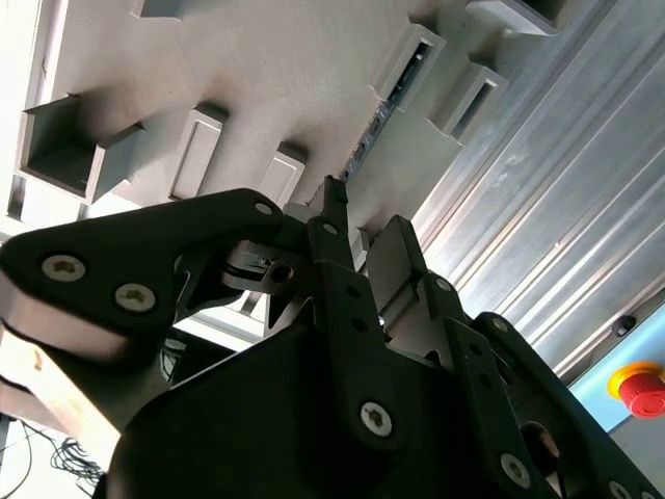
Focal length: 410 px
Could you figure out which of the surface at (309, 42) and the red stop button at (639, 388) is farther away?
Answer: red stop button at (639, 388)
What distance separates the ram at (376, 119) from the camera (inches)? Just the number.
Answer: 8.3
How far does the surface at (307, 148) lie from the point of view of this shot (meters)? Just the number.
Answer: 0.227
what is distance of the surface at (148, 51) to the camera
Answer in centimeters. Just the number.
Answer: 20.3
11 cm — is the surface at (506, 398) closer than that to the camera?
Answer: yes
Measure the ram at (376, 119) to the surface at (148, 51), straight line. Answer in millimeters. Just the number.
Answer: 119
